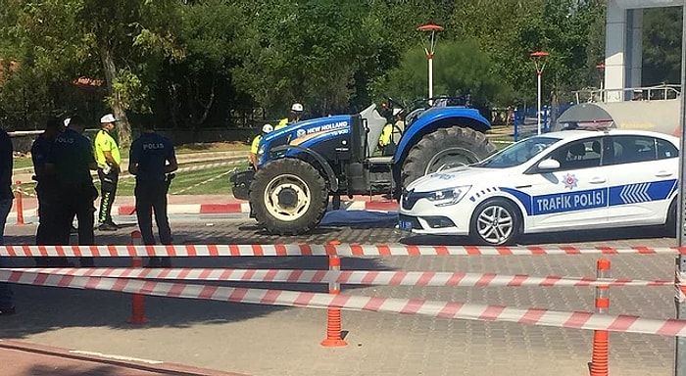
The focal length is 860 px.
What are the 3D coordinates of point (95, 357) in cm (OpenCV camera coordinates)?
(-181, 124, 625)

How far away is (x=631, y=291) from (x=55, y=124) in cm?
636

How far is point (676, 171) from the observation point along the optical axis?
11.3 m

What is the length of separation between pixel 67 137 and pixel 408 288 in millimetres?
3964

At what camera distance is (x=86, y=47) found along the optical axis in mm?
35656

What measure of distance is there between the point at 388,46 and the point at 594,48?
38.0ft

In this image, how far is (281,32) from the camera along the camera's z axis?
37125 millimetres

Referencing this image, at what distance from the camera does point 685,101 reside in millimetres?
4395

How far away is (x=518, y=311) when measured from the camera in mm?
4754

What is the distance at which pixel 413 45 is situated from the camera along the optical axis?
51.2 metres

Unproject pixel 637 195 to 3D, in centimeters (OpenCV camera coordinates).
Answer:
(388, 10, 1129)

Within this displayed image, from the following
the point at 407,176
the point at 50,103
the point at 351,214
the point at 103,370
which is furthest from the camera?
the point at 50,103

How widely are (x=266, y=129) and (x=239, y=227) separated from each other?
1734 mm

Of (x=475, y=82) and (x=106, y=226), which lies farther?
(x=475, y=82)

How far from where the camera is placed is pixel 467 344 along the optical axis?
6625 millimetres

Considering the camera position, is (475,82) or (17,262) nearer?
(17,262)

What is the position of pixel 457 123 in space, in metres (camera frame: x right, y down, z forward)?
(1.76, -0.99, 13.21)

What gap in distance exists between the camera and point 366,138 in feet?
43.2

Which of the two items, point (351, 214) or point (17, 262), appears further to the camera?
point (351, 214)

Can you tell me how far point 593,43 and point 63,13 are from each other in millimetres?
28590

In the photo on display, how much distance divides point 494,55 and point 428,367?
146ft

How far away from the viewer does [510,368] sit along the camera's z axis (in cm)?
593

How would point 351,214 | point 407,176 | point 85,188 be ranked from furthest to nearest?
point 351,214, point 407,176, point 85,188
